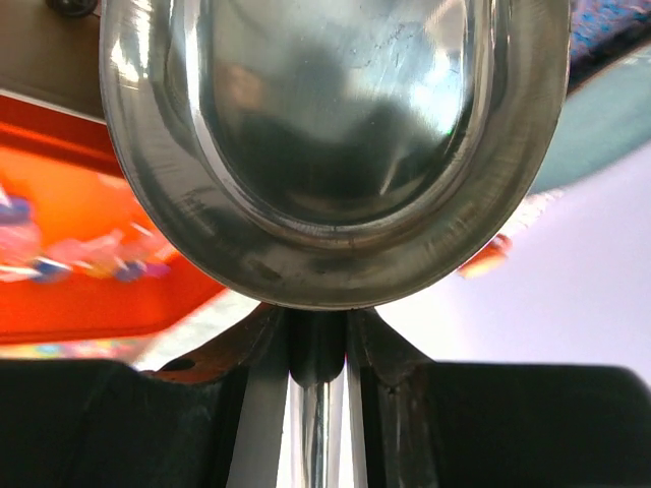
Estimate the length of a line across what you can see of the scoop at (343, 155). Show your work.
Real span ≈ 11.6 cm
Edge pixels: (117, 155), (544, 155)
Span in the image = 544 − 117 = 427 px
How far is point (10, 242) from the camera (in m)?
0.240
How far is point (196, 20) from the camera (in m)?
0.120
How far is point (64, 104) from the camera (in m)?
0.134
